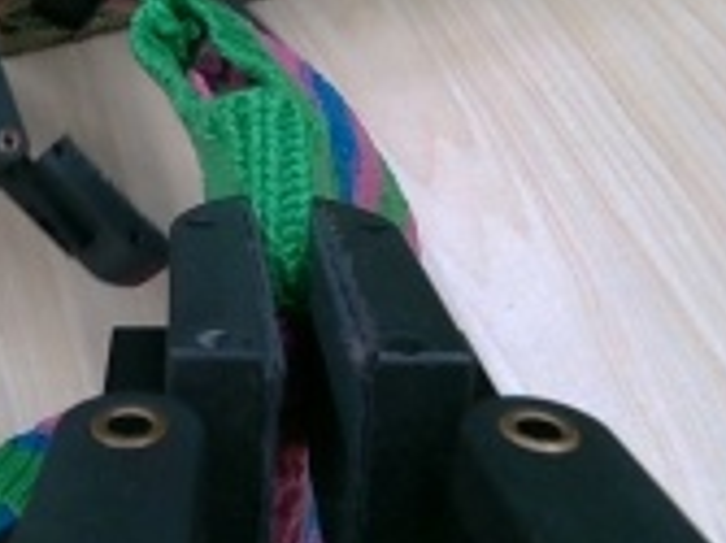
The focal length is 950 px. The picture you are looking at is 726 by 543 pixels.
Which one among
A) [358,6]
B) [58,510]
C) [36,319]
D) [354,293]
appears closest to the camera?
[58,510]

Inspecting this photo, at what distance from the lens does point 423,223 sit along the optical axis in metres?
0.324

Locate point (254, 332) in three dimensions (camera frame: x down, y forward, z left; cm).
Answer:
(0.5, 8.0, 0.9)

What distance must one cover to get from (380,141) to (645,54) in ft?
0.360

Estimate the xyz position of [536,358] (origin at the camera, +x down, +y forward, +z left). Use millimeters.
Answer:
(26, 301, -50)

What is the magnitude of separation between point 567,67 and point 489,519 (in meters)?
0.320

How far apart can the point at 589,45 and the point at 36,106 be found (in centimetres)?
21.0

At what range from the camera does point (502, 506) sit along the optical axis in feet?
0.221

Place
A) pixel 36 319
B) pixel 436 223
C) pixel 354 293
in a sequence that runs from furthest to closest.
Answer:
pixel 436 223
pixel 36 319
pixel 354 293

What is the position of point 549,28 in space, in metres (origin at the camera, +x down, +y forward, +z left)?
(-0.094, 0.378, -0.070)

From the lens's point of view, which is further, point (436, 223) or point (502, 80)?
point (502, 80)

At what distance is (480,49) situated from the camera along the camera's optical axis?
1.209 feet

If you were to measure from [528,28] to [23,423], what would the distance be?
0.787 ft

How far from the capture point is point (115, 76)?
34.6 cm

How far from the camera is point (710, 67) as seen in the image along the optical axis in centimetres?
37.3

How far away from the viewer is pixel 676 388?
301mm

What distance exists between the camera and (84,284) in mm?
297

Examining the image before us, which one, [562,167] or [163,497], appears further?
[562,167]

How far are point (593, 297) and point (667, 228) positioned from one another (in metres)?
0.039

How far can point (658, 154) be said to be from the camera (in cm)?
34.9

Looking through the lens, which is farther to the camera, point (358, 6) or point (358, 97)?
point (358, 6)

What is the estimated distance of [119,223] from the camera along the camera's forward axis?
21.0 cm
